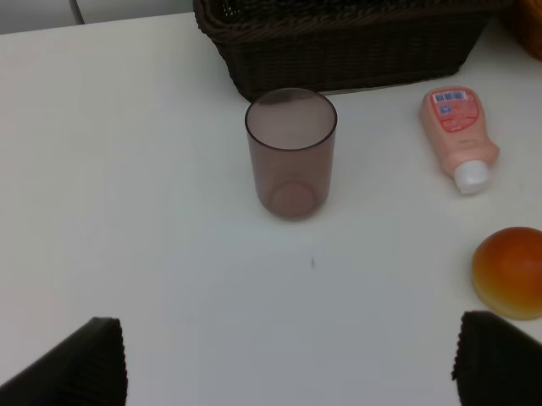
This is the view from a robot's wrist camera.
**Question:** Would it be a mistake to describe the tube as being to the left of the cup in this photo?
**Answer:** Yes.

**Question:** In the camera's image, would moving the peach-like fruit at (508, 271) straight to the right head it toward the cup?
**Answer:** No.

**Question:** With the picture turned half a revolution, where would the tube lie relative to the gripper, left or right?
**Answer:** Left.

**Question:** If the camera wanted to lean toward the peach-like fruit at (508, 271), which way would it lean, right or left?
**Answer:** Right.

